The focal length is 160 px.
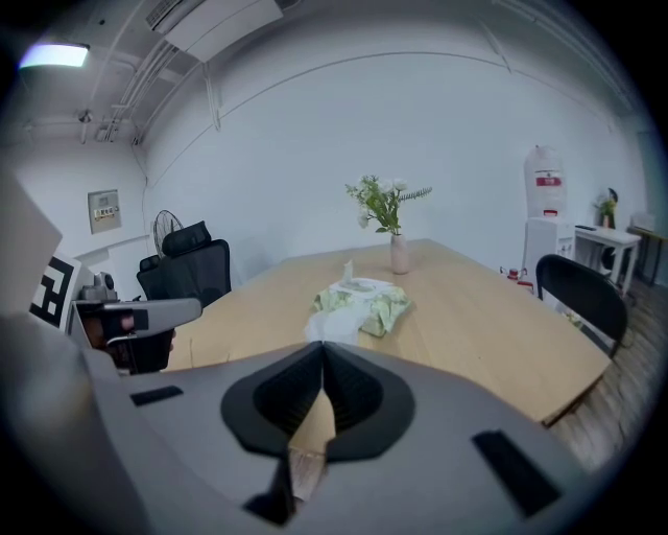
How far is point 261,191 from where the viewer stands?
1060 millimetres

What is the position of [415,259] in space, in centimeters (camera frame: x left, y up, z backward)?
(-34.7, 2.8, -57.5)

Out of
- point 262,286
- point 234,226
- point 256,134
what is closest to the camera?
point 262,286

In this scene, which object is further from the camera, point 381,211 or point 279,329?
point 381,211

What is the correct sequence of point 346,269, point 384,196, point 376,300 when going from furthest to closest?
point 384,196
point 346,269
point 376,300

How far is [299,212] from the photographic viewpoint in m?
1.042

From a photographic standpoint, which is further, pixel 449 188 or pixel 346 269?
pixel 449 188

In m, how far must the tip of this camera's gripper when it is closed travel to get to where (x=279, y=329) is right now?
0.264

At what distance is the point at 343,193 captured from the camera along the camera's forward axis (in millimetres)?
936

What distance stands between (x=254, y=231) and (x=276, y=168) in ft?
1.660

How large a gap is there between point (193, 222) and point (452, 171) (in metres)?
2.261

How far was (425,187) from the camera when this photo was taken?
80.5cm

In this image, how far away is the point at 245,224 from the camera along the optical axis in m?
1.173

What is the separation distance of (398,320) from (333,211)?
845mm

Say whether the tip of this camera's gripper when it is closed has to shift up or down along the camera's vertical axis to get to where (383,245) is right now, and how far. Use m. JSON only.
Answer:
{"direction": "up", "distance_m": 0.185}

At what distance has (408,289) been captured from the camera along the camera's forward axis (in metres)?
0.379

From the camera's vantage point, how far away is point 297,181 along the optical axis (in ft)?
3.209

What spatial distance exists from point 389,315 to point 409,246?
66.2cm

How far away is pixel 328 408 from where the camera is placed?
0.506ft

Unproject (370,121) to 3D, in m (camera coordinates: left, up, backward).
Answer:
(-0.260, 0.901, -0.757)

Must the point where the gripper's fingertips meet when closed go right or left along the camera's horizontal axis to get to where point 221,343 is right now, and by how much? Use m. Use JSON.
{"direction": "left", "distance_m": 0.241}

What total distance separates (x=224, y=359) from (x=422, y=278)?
52.9cm

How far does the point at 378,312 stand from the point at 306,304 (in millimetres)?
232

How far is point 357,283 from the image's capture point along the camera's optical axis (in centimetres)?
31.3

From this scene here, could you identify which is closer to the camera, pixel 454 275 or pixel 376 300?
pixel 376 300

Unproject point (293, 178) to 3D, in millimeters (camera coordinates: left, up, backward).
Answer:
(234, 604, -979)

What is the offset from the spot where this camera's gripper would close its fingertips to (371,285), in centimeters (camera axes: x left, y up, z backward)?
(-9.2, 1.5, -19.9)
